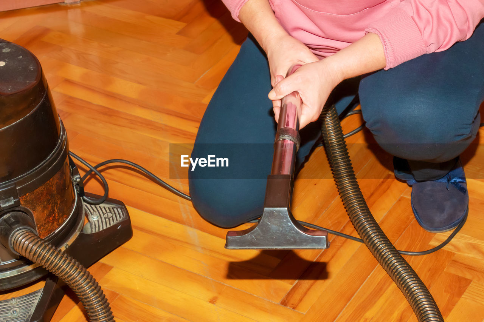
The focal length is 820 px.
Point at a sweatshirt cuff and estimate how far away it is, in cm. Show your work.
Location: (398, 37)
Opposite edges: (385, 15), (411, 59)
Span in pixels = sqrt((411 - 385)^2 + (59 - 15)^2) = 51 px
Physical span: about 9.1 cm
Distance = focal length * physical span / span in pixels = 820 * 9.1 / 51 = 146.3 cm
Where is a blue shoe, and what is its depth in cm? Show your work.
Location: (441, 201)
Opposite edges: (421, 226), (463, 169)
Span in pixels = sqrt((463 - 421)^2 + (226 - 169)^2) = 71 px
Physical span: about 14.7 cm
Distance = focal length * physical span / span in pixels = 820 * 14.7 / 71 = 169.8 cm
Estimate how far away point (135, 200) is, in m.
1.767
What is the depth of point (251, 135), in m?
1.645
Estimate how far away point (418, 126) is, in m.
1.486
